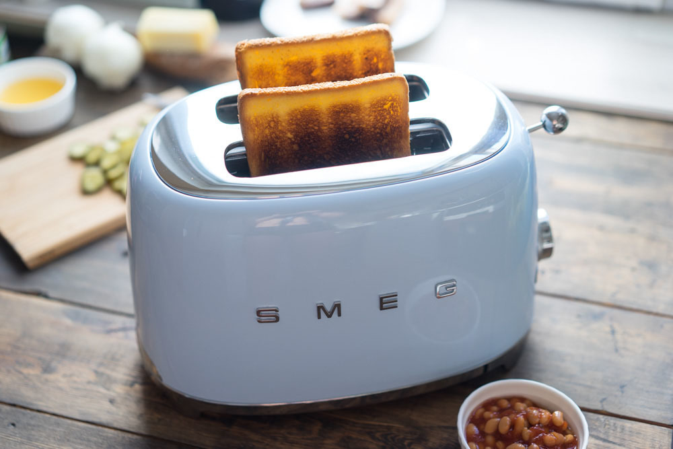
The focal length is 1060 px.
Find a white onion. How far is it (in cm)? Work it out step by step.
Position in the image: (112, 57)
Edges: (110, 89), (114, 23)
Span in pixels = √((114 − 110)² + (89 − 23)²) = 66 px
True span ≈ 7.0 cm
Depth = focal length × true span ÷ span in pixels = 1060 × 7.0 ÷ 66 = 112.4 cm
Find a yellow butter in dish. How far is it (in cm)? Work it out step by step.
Position in the image: (177, 29)
Edges: (136, 29), (218, 30)
Span in pixels = √((218 − 136)² + (30 − 29)²) = 82 px
True span ≈ 8.8 cm
Depth = focal length × true span ÷ span in pixels = 1060 × 8.8 ÷ 82 = 113.8 cm
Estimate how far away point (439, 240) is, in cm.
72.3
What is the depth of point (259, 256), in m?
0.709
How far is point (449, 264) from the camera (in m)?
0.734
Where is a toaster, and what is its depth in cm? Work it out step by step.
Position in the image: (335, 254)
Edges: (133, 291), (547, 220)
Span in pixels = √((547 − 133)² + (291 − 220)²) = 420 px
True span ≈ 29.3 cm
Depth = focal length × true span ÷ span in pixels = 1060 × 29.3 ÷ 420 = 73.9 cm
